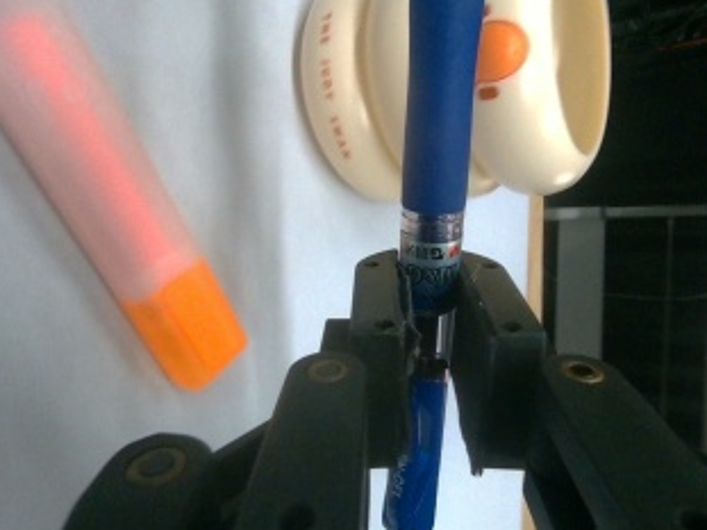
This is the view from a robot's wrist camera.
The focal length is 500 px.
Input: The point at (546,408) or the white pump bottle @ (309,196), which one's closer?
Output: There isn't a white pump bottle in this view.
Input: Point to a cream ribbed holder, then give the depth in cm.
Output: (555,98), 15.0 centimeters
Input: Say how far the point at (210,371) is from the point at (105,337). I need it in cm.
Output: 3.1 centimeters
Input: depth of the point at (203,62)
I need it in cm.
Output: 17.1 centimeters
